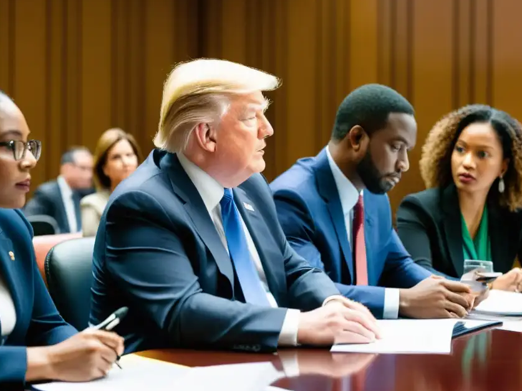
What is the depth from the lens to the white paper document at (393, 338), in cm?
168.0
